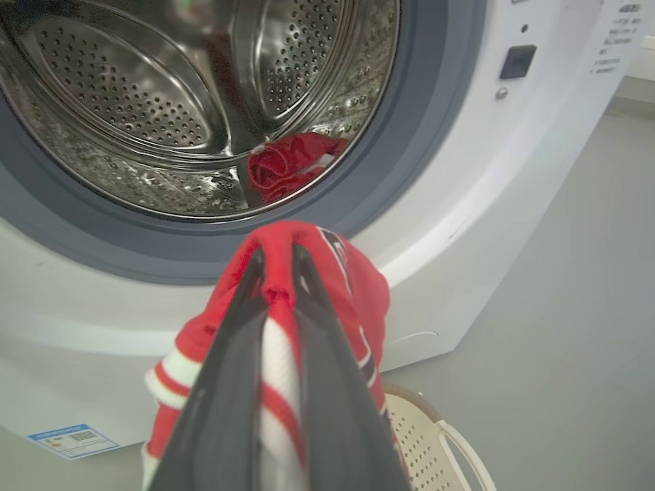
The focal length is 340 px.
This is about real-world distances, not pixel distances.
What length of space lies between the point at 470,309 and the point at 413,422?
169 mm

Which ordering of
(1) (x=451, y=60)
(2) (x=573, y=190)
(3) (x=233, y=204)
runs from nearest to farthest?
1. (1) (x=451, y=60)
2. (3) (x=233, y=204)
3. (2) (x=573, y=190)

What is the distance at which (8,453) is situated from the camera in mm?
447

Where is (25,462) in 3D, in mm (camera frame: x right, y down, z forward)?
(-450, 328, 445)

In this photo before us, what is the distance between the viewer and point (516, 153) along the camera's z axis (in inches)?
12.04

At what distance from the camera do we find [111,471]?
452 mm

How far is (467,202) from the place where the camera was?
0.338 m

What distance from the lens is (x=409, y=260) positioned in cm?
36.8

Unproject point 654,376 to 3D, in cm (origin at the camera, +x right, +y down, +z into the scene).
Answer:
(54.3, 21.9, 60.4)

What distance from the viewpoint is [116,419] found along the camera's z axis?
0.389 m

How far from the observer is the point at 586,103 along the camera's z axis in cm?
28.2

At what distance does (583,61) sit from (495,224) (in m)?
0.154

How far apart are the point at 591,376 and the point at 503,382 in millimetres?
151

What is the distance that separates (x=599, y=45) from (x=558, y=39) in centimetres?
2.8

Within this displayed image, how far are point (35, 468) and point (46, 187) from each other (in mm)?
492

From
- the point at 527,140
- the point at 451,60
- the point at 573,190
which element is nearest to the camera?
the point at 451,60

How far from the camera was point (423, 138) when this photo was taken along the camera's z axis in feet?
0.896

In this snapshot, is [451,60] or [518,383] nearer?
[451,60]

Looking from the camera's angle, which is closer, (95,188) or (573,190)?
(95,188)

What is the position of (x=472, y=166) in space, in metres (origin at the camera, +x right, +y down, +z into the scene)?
(0.129, -0.072, 0.317)

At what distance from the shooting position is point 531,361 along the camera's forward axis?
2.030 feet

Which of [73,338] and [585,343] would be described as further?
[585,343]

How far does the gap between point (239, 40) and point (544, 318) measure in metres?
0.730
